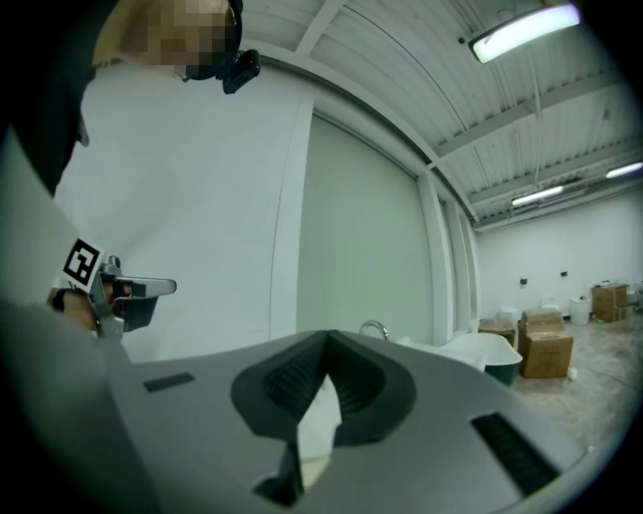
The z-distance from the camera to pixel (x=352, y=166) is 44.0 inches.
Pixel (x=363, y=281) sits 37.2 inches from the camera.
By my estimate, pixel (x=215, y=296) is 15.9 inches from the camera.
Pixel (x=420, y=222) has a depth from the camera of 62.8 inches.
Taking pixel (x=234, y=221) as the reference, pixel (x=325, y=319) is farther away by 11.3 inches.
